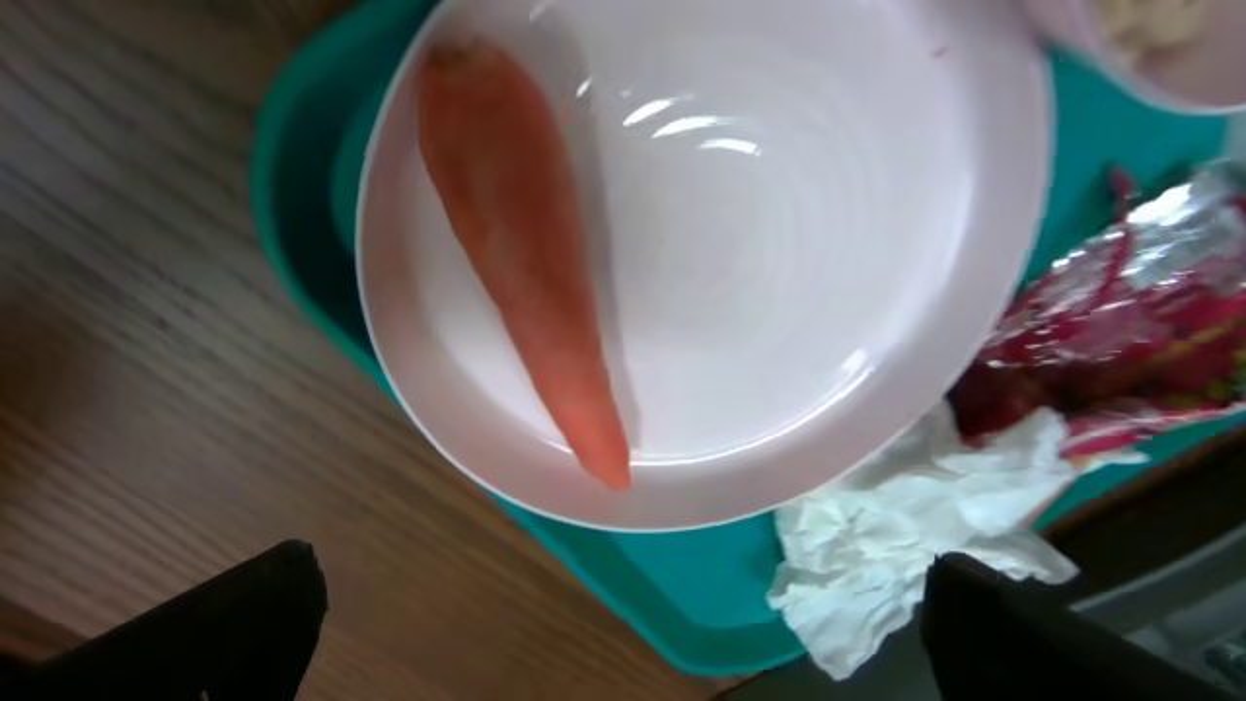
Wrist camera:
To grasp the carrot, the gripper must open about 2.7 centimetres.
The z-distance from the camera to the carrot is 14.5 centimetres.
